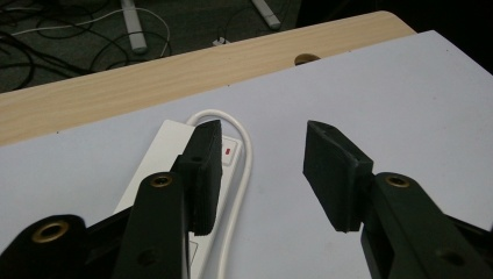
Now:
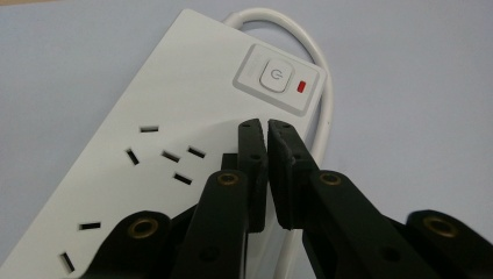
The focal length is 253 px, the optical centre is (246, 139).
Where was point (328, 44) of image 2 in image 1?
[249, 124]
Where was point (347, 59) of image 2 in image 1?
[260, 131]
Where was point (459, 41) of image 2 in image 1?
[328, 110]
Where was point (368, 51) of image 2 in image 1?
[272, 124]
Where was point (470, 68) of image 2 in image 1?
[334, 125]
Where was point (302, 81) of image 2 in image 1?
[228, 148]
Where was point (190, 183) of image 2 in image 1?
hidden
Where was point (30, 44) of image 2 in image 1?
[84, 147]
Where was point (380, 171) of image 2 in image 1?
[281, 190]
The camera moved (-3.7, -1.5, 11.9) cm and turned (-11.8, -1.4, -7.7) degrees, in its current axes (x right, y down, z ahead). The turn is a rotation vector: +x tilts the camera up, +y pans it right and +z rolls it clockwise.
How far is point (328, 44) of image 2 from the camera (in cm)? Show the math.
Match in image 1: (249, 124)
Lens distortion: small
With the camera's turn undone = (249, 124) rotated by (11.8, 1.4, 7.7) degrees = (261, 71)
Parallax in x = 261 - 328 = -67 px
Pixels from centre = 261 - 246 = 15 px
Depth = (focal length * move right - pixels from centre * move ahead) / parallax = (253 * (-3.7) - 15 * 11.9) / (-67) = (-936.1 - 178.5) / (-67) = -1114.6 / (-67) = 16.6 cm
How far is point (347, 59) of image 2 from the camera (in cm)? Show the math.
Match in image 1: (260, 131)
Lens distortion: small
With the camera's turn undone = (260, 131) rotated by (11.8, 1.4, 7.7) degrees = (271, 80)
Parallax in x = 271 - 347 = -76 px
Pixels from centre = 271 - 246 = 25 px
Depth = (focal length * move right - pixels from centre * move ahead) / parallax = (253 * (-3.7) - 25 * 11.9) / (-76) = (-936.1 - 297.5) / (-76) = -1233.6 / (-76) = 16.2 cm
